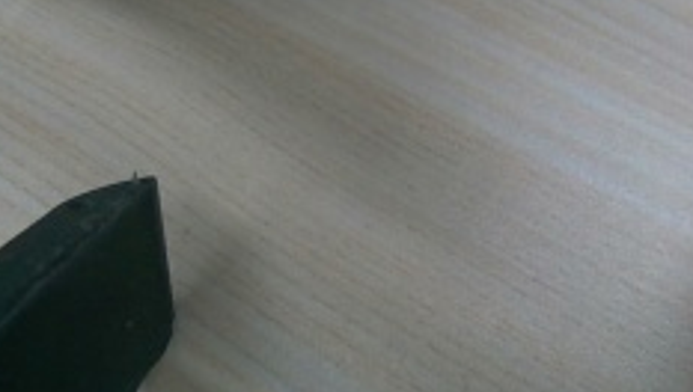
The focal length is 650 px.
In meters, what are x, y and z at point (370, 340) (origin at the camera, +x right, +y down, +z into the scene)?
(0.004, 0.021, 0.097)

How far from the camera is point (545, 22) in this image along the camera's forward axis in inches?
4.61

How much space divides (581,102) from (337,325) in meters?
0.057

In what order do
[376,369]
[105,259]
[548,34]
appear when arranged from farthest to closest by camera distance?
[548,34] > [376,369] > [105,259]

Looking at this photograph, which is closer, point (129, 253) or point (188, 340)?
point (129, 253)

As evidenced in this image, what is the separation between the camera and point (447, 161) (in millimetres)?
108

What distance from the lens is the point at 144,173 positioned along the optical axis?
0.370 ft

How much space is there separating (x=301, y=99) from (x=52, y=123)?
4.4 centimetres

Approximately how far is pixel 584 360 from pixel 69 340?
2.65 inches

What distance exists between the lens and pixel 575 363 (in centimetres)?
9.3

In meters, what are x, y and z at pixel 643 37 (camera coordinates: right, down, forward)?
(0.056, -0.030, 0.114)

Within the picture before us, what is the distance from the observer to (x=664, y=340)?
3.64 inches

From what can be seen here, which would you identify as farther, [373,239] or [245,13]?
[245,13]

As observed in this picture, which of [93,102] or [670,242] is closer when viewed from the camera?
[670,242]

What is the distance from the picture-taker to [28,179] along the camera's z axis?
11.5 cm

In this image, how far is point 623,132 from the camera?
0.349 ft

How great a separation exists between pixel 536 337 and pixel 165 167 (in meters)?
0.067

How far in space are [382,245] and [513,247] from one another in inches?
0.81

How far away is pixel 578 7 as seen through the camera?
118 mm

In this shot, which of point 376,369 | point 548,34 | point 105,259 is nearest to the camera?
point 105,259

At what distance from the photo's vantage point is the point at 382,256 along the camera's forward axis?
0.102 meters

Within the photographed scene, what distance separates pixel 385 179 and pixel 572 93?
0.037 meters

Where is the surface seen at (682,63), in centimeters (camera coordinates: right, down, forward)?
(6.1, -2.4, 11.1)
